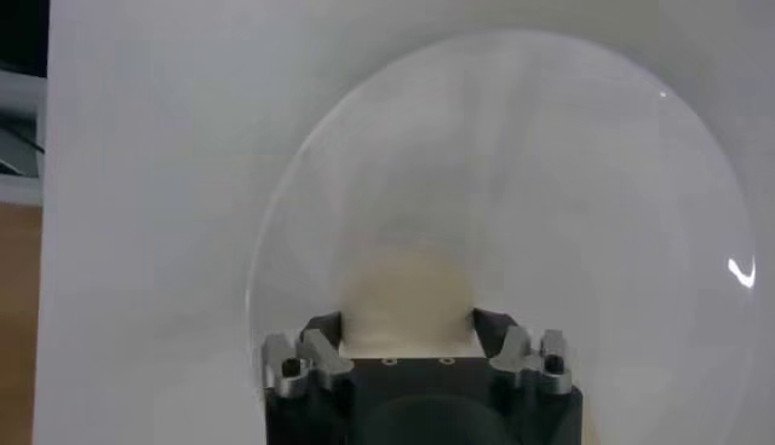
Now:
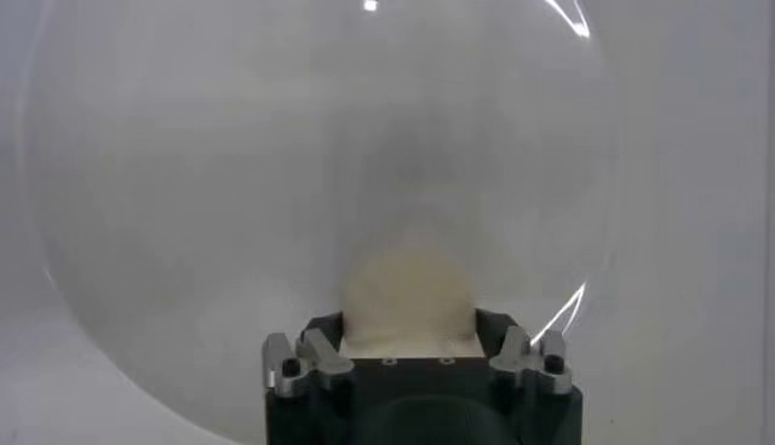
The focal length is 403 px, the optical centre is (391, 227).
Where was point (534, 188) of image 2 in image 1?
[668, 339]
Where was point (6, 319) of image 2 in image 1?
[206, 412]
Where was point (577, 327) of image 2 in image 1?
out of view
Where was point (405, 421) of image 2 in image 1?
on the gripper
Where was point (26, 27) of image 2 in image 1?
[260, 173]
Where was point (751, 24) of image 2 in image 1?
out of view
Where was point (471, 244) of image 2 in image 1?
[602, 385]
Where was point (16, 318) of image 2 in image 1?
[213, 412]
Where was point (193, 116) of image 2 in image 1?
[378, 254]
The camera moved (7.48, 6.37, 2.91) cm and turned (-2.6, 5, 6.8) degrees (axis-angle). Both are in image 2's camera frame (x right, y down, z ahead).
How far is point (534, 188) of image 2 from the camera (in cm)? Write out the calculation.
Same point in image 1: (668, 339)
Lens distortion: small
Without the rotation = (668, 339) rotated by (2.6, -5, -6.8) degrees = (626, 285)
Parallax in y = 285 - 188 = 97 px
Pixels from centre = 285 - 227 = 58 px
Depth = (focal length * move down - pixels from centre * move ahead) / parallax = (403 * 6.37 - 58 * 2.91) / 97 = (2567.11 - 168.78) / 97 = 2398.33 / 97 = 24.7 cm
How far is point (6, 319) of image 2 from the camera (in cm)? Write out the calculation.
Same point in image 1: (206, 412)
Lens distortion: small
Without the rotation = (206, 412) rotated by (2.6, -5, -6.8) degrees = (189, 421)
Parallax in x = 189 - 6 = 183 px
Pixels from centre = 189 - 391 = -202 px
Depth = (focal length * move right - pixels from centre * move ahead) / parallax = (403 * 7.48 - (-202) * 2.91) / 183 = (3014.44 - (-587.82)) / 183 = 3602.26 / 183 = 19.7 cm
